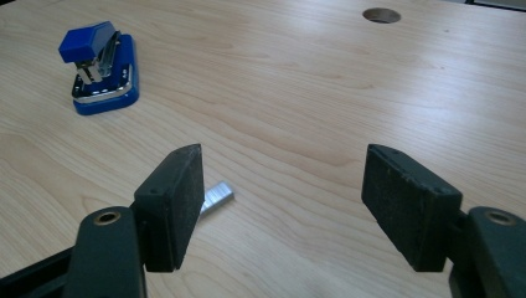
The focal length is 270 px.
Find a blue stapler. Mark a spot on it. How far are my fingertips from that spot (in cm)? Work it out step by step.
Where the fingertips would meet: pixel (283, 164), depth ≈ 11.2 cm
Blue stapler: pixel (96, 46), depth ≈ 23.0 cm
Forward = object depth − fingertip depth = 23.0 − 11.2 = 11.8 cm
Right of the fingertips ≈ -15.2 cm
Down from the fingertips ≈ -9.4 cm
Total distance = √(forward² + right² + down²) = √(11.8² + (-15.2)² + (-9.4)²) = 21.4 cm
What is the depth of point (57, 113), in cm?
25.6
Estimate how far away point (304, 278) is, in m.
0.15
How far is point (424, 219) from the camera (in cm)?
6.9
